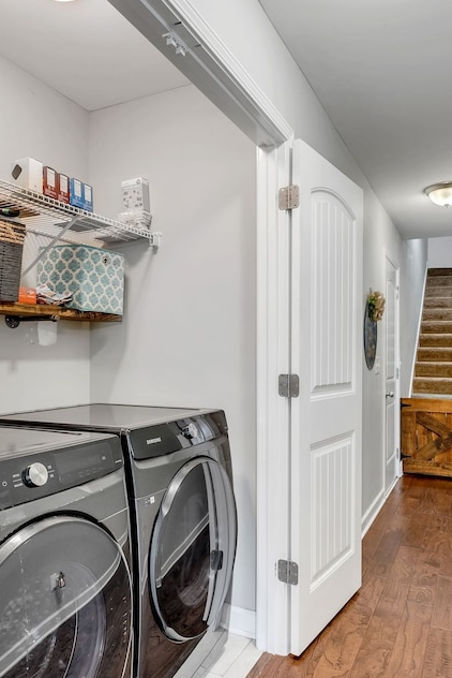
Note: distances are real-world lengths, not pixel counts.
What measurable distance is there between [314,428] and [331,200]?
1.01 meters

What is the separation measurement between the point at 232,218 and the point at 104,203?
0.75m

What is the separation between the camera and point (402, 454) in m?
5.25

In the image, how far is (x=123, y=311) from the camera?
246cm

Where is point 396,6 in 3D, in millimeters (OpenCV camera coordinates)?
(613, -1188, 1944)

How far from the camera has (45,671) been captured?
109 centimetres

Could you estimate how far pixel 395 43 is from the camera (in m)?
2.17

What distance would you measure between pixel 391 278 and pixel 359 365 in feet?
7.86

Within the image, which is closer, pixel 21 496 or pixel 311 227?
pixel 21 496

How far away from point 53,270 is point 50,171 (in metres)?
0.42

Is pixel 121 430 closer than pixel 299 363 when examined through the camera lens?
Yes

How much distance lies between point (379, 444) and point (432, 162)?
2.07 metres

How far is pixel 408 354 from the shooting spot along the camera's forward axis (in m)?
6.19

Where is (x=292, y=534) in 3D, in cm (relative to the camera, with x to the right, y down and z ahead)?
(26, 77, 202)

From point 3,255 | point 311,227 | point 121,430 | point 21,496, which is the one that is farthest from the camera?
point 311,227

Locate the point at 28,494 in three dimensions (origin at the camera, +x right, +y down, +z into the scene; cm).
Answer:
(-41, 32, 106)

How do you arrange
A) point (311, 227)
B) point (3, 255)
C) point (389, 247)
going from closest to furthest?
1. point (3, 255)
2. point (311, 227)
3. point (389, 247)

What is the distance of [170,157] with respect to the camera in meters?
2.42

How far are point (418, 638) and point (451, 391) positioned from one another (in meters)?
4.29

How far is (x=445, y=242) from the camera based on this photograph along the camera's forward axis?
7.89 metres

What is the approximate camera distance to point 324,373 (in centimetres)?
221

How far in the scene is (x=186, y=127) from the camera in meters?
2.39

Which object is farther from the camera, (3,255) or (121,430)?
(3,255)
